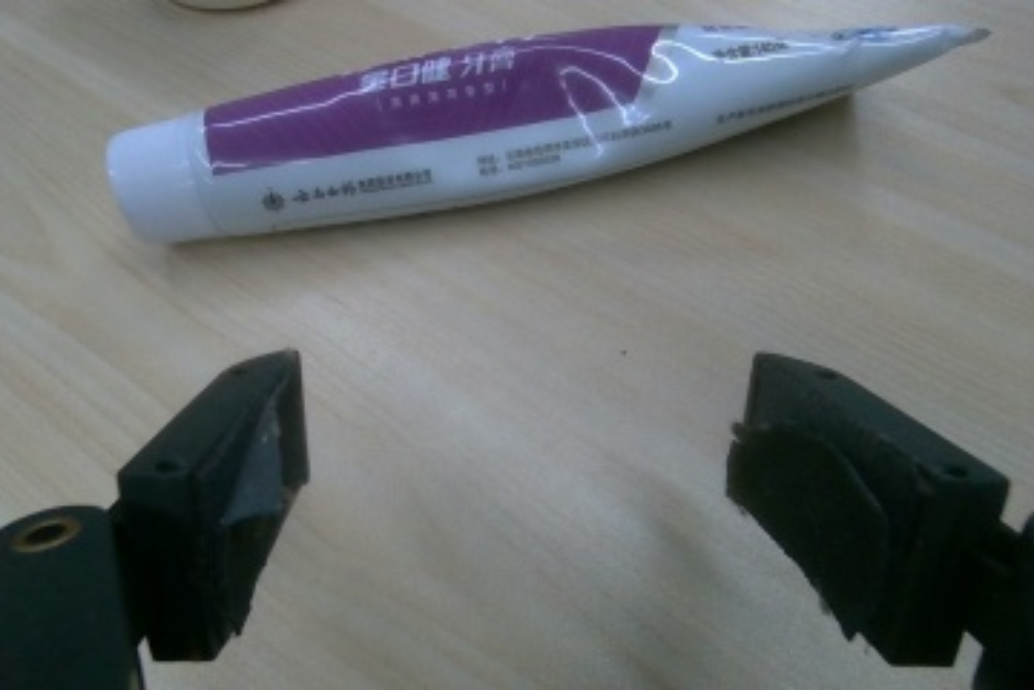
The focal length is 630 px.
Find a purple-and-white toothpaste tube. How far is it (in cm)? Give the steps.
Position in the image: (504, 122)
Edge pixels: (534, 39), (563, 185)
Size in pixels = √((563 - 534)² + (185 - 39)²) = 149 px
Actual size ≈ 3.4 cm
Depth = focal length · actual size / size in pixels = 630 · 3.4 / 149 = 14.4 cm
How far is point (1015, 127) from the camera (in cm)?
16.5
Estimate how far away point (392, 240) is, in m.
0.158
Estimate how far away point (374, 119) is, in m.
0.141
